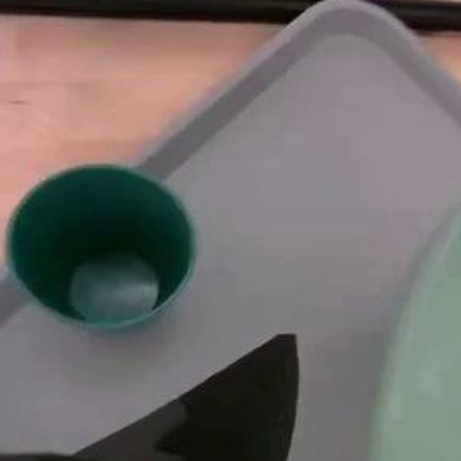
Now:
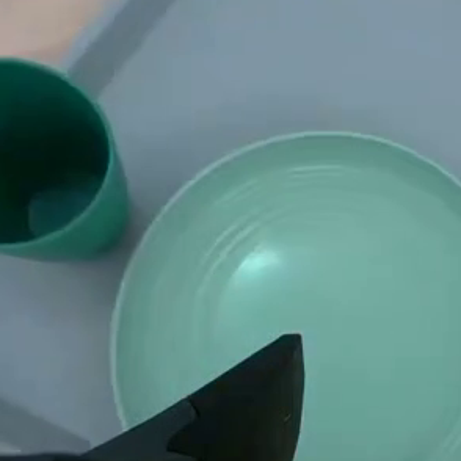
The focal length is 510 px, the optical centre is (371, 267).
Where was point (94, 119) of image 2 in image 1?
[181, 225]
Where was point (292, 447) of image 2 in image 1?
on the gripper
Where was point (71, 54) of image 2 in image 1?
[145, 151]
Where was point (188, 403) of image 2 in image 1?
on the gripper
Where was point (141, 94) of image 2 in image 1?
[194, 192]
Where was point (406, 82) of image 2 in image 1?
[417, 216]
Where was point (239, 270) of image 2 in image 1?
hidden
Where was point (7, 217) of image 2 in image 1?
[59, 286]
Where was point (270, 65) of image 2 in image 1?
[307, 184]
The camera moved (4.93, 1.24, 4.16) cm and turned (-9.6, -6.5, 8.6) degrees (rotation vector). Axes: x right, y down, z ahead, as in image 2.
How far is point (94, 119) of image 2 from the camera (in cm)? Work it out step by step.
In image 1: (181, 225)
Lens distortion: small
Without the rotation = (181, 225) rotated by (9.6, 6.5, -8.6) degrees = (230, 165)
Disparity in x = 230 - 94 = 136 px
Pixels from centre = 230 - 371 = -141 px
Depth = (focal length * move right - pixels from centre * move ahead) / disparity = (510 * 4.93 - (-141) * 4.16) / 136 = (2514.3 - (-586.56)) / 136 = 3100.86 / 136 = 22.8 cm
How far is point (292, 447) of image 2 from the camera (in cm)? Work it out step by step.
In image 1: it moves with the camera, so can't triangulate
Depth: about 9.5 cm
